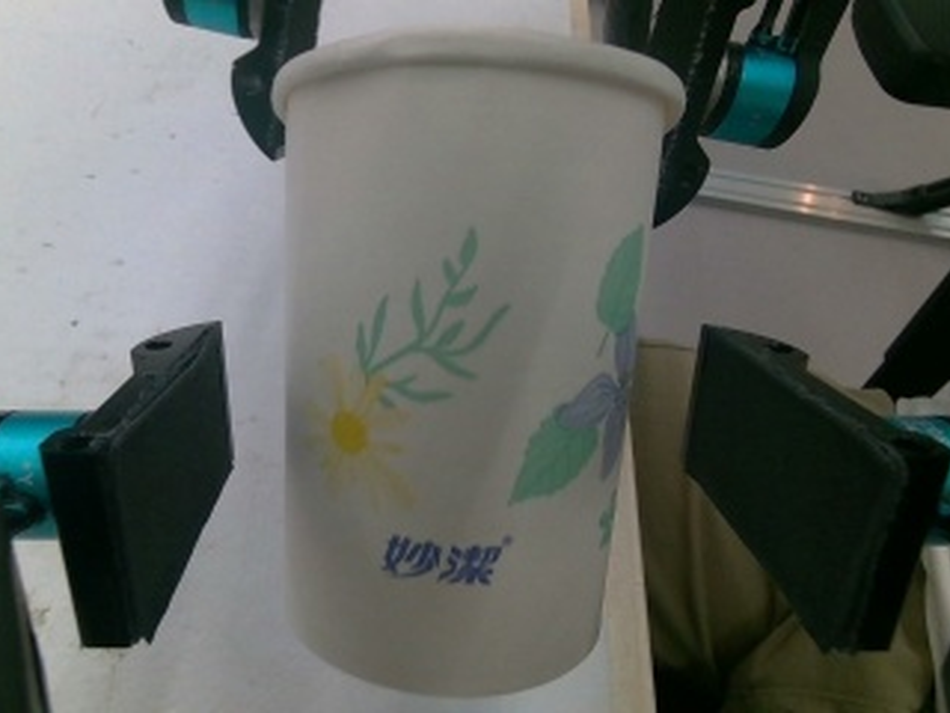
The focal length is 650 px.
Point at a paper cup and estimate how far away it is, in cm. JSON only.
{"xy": [476, 138], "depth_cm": 7.9}
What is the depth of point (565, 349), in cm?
8.5
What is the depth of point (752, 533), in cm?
8.5
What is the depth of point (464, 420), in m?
0.085
